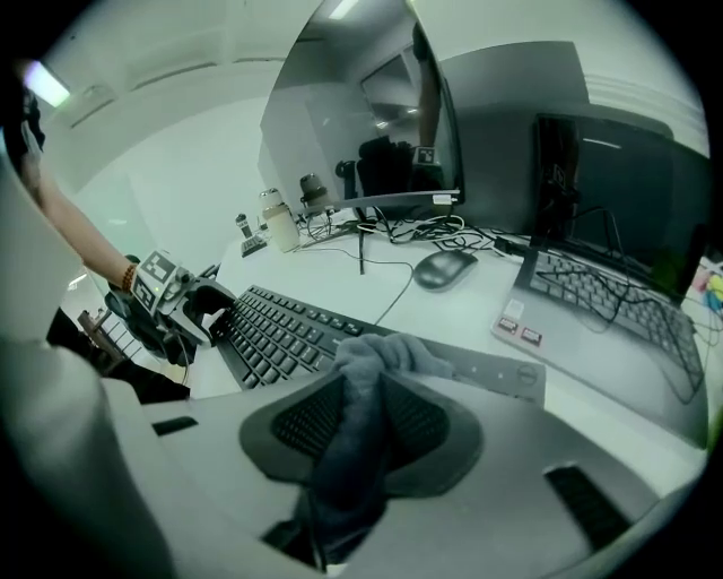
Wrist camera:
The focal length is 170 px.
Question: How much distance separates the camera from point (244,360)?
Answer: 17.1 cm

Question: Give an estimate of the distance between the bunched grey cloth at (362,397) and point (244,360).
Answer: 16.1 cm

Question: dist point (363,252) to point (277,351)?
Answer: 27.2 cm

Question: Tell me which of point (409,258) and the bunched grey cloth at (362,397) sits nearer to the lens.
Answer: the bunched grey cloth at (362,397)

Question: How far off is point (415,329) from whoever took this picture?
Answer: 17.6 cm

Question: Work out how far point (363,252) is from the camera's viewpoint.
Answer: 37.7 cm

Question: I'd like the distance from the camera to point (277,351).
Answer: 16.7 cm

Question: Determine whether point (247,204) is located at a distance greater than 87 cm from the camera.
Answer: yep

